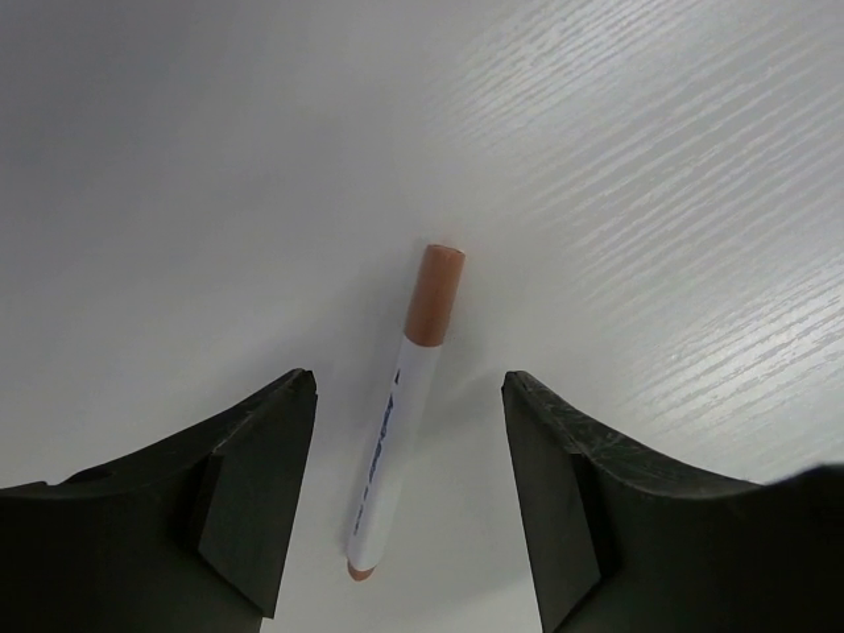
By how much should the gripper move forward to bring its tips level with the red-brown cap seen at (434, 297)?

Around 2.4 centimetres.

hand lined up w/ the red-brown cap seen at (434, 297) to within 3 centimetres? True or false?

True.

